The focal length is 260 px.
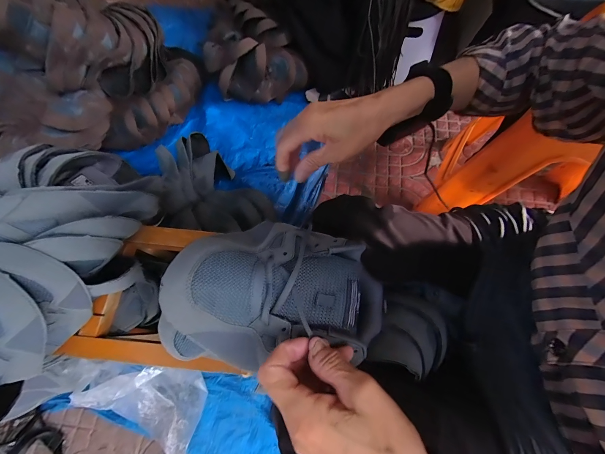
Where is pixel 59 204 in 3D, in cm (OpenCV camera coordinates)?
(-32.5, -3.0, 35.0)

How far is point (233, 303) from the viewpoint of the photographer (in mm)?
225

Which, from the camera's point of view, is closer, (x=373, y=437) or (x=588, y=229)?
(x=373, y=437)

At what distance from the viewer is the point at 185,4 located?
4.193 feet

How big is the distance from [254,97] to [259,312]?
91.9 centimetres

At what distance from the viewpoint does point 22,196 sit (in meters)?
0.337

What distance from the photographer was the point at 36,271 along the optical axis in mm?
304

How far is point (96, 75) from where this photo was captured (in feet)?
2.450

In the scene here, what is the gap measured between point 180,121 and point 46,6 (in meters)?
0.394

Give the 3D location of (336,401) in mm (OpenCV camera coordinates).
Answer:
(22, 113, 170)

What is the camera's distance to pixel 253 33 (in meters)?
0.918

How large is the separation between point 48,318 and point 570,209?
23.22 inches

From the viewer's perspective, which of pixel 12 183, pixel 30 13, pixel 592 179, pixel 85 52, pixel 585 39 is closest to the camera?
pixel 592 179

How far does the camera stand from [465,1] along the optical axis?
716 mm

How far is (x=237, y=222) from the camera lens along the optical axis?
666 mm

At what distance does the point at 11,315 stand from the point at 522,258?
0.603 meters

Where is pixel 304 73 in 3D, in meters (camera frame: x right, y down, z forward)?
(0.008, -0.545, 0.931)

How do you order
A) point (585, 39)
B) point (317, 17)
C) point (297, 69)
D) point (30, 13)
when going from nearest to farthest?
point (585, 39) < point (30, 13) < point (317, 17) < point (297, 69)

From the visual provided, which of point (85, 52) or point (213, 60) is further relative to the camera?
point (213, 60)

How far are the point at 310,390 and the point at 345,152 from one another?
0.218m

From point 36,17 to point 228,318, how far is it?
884mm

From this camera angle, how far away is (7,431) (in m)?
0.576

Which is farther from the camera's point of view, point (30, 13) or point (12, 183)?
point (30, 13)
